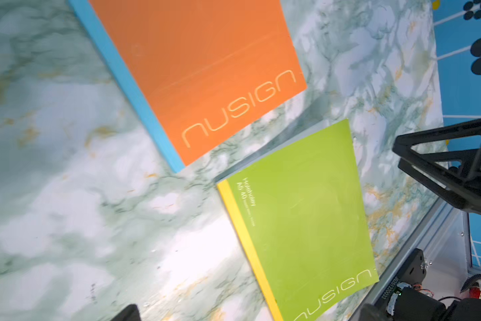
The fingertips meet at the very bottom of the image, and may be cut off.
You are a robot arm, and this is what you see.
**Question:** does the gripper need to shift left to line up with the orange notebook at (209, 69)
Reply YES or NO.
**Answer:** YES

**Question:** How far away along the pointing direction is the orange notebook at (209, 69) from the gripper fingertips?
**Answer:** 14.3 centimeters from the fingertips.

